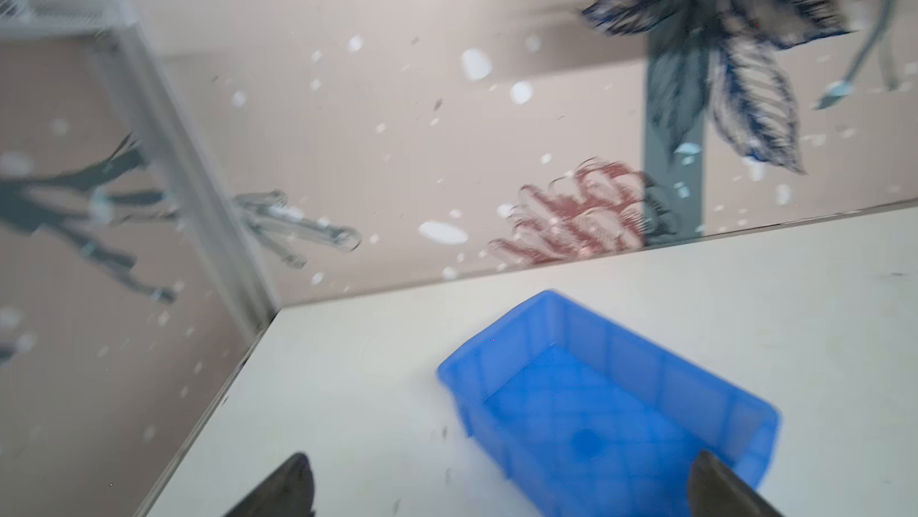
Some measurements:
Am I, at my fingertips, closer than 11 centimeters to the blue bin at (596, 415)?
no

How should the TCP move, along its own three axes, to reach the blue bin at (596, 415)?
right by 7.9 centimeters, down by 16.0 centimeters and forward by 15.5 centimeters

